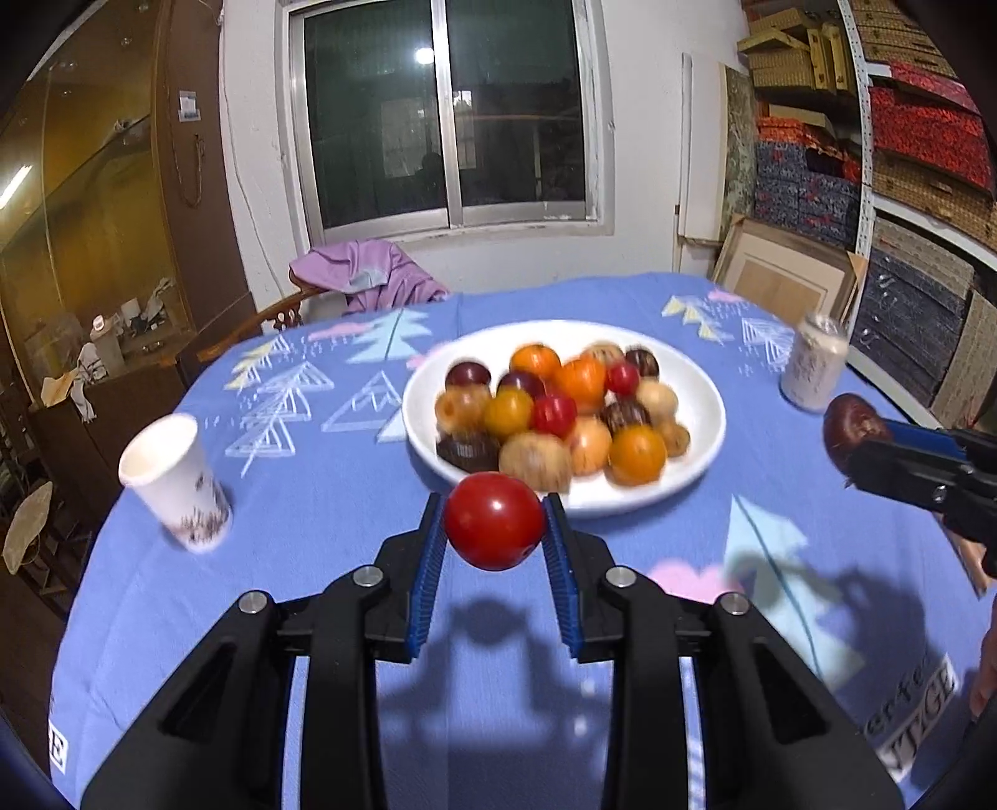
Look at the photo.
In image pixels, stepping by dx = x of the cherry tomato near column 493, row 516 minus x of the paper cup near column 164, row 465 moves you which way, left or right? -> right
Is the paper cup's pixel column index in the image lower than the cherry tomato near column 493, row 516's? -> yes
